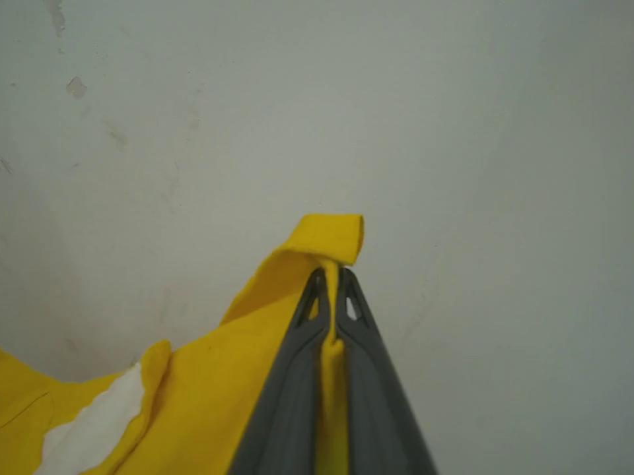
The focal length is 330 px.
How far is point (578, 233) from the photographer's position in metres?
0.251

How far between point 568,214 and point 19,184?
44.6 cm

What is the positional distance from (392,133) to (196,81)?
0.492 ft

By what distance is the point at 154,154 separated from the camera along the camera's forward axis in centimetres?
25.5

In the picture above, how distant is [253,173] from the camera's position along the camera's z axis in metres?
0.254

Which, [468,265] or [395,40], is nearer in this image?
[395,40]

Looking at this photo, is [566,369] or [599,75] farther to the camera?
[566,369]

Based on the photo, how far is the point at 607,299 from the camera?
0.260m

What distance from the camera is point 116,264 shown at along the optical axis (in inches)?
11.04

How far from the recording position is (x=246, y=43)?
0.778ft

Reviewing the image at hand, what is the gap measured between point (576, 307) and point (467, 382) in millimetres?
113

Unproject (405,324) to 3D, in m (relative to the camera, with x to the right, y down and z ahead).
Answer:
(0.074, 0.075, 0.274)

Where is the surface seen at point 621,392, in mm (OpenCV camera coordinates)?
(277, 142, 274)

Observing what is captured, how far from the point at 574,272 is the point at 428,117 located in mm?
178

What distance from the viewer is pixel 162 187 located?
261mm

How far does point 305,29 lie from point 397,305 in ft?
0.734

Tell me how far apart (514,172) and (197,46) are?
10.08 inches

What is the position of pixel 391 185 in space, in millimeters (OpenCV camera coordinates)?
(57, -41, 251)

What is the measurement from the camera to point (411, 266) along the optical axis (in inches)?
10.34

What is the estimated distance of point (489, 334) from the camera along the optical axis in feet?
0.888

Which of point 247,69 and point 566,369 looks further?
point 566,369
